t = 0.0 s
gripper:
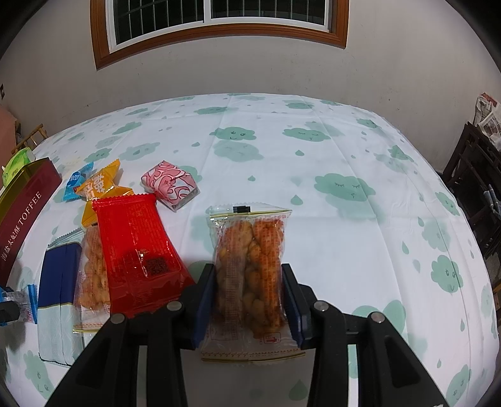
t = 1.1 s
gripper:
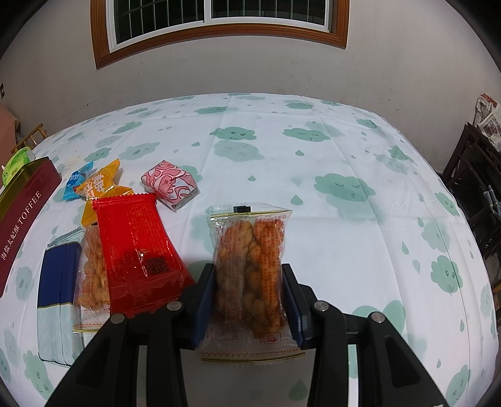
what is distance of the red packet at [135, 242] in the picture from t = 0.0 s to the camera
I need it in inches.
5
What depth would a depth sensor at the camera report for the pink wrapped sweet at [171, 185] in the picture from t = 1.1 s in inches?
6
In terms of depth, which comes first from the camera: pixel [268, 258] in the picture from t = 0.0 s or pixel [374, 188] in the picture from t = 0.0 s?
pixel [268, 258] in the picture from t = 0.0 s
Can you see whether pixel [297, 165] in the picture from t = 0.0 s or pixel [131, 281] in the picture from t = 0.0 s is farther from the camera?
pixel [297, 165] in the picture from t = 0.0 s
